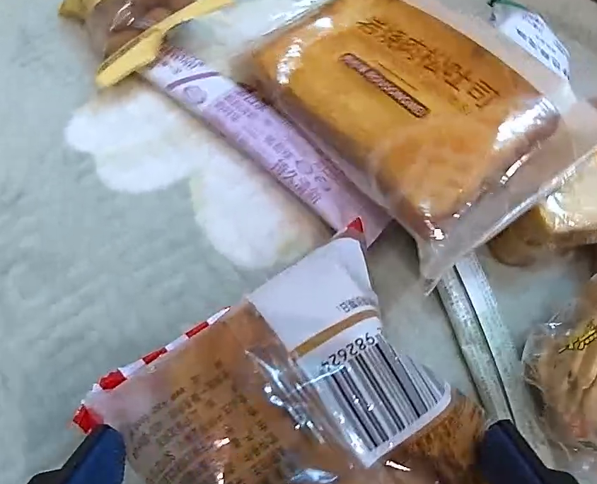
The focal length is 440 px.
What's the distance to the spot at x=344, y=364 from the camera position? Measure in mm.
101 mm
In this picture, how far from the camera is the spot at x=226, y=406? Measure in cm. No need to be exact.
10 cm
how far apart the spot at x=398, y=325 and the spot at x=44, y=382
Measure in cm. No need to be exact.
12 cm
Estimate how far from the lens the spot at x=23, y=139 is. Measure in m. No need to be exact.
0.15 m
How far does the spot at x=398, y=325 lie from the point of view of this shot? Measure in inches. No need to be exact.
6 in
